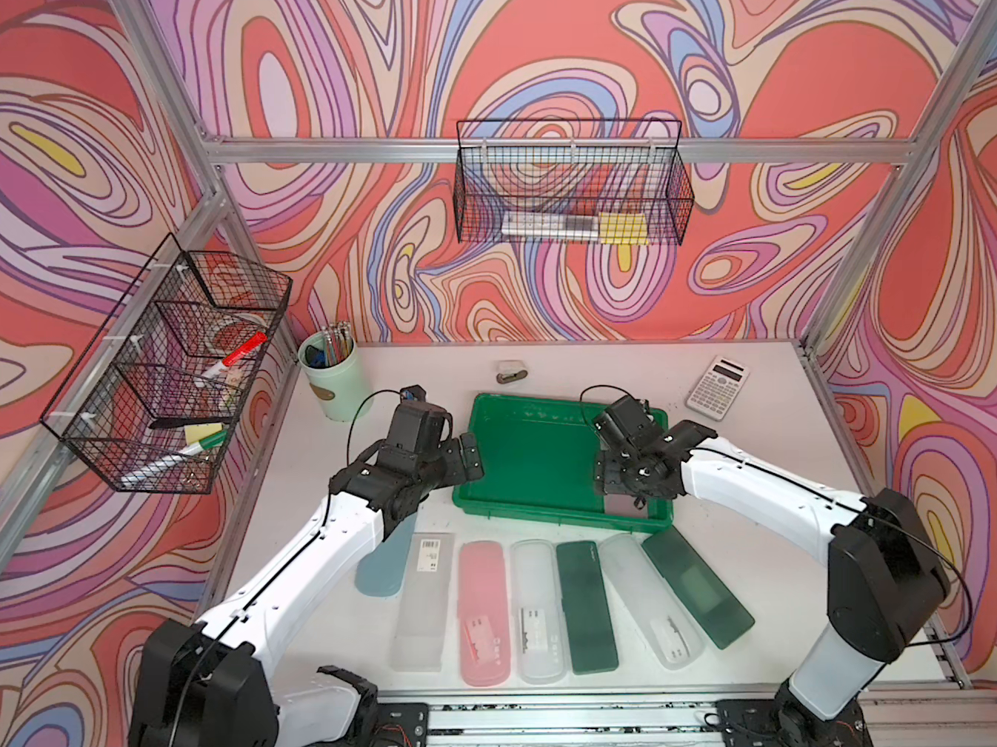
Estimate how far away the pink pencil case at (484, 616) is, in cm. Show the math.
Edges: (484, 542), (484, 690)
Physical size ≈ 22.2 cm
Apparent size = 690 - 542 = 148 px
Focal length ≈ 540 px
Distance = focal length * physical size / apparent size = 540 * 22.2 / 148 = 81.0 cm
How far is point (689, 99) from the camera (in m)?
0.884
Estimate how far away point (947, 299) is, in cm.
86.7
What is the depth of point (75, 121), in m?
0.675
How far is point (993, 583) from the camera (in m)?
0.785
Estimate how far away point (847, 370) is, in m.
1.145
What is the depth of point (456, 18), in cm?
79.4
